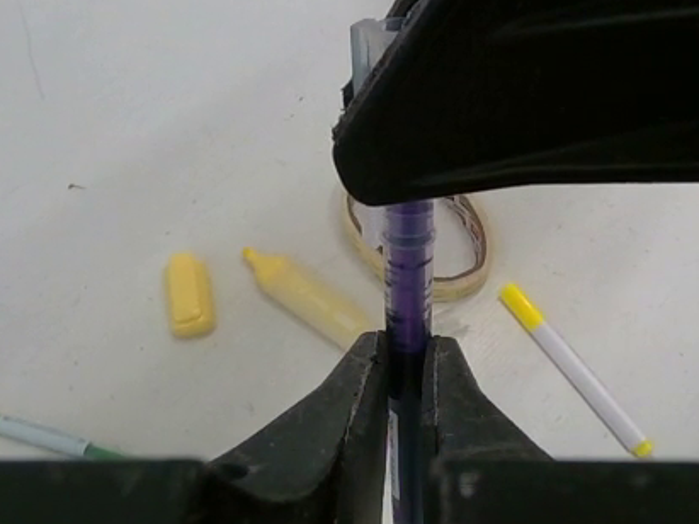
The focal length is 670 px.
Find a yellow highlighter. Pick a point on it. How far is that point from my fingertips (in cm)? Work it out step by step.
Where the fingertips would meet: at (410, 352), depth ≈ 14.9 cm
Yellow highlighter: at (329, 312), depth ≈ 37.5 cm
Ahead = object depth - fingertip depth = 37.5 - 14.9 = 22.6 cm
Right of the fingertips ≈ -5.4 cm
Down from the fingertips ≈ 0.3 cm
Distance = √(ahead² + right² + down²) = √(22.6² + (-5.4)² + 0.3²) = 23.2 cm
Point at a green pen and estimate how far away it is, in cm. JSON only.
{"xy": [29, 432], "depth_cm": 33.6}
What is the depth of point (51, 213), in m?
0.396
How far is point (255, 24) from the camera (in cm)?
47.0
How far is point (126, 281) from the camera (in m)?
0.383
